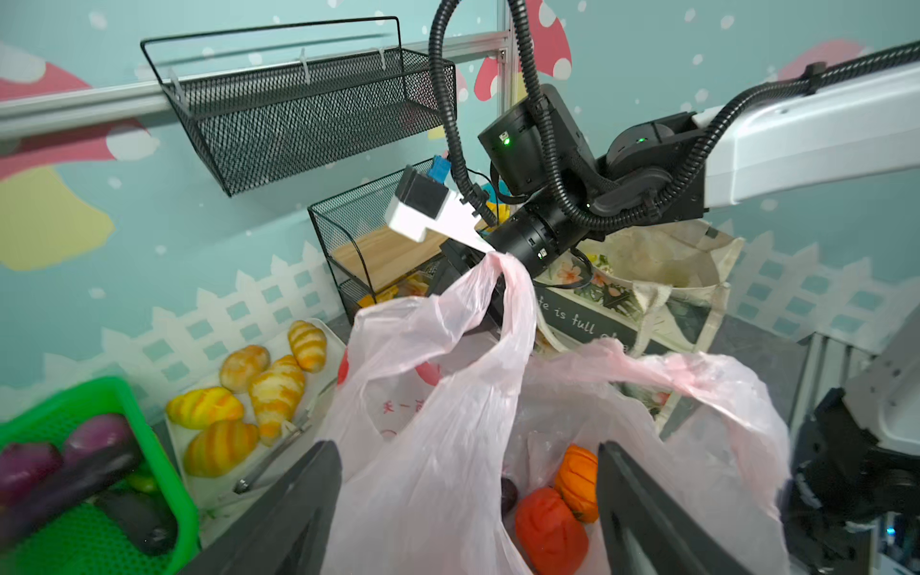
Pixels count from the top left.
> Sideways bump of the red toy tomato seen at x=547, y=527 with the gripper: leading edge is left or right, camera view?
right
> If someone said the camera shows the orange pumpkin on the gripper's right, would you disagree or agree?
agree
> If this photo were mirrored horizontally, on which side of the gripper would the orange pumpkin appear, left or right?
left
